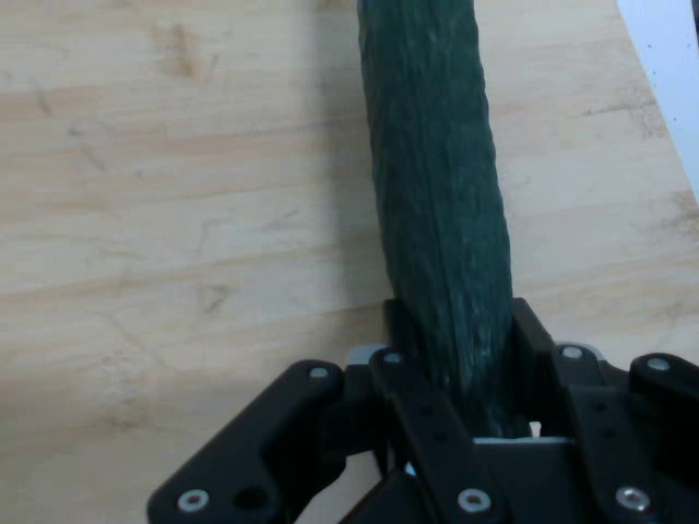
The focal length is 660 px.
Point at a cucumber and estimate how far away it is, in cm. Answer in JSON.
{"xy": [445, 239], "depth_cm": 17.6}
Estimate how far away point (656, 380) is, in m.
0.140
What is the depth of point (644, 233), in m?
0.242
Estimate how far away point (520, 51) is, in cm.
26.4
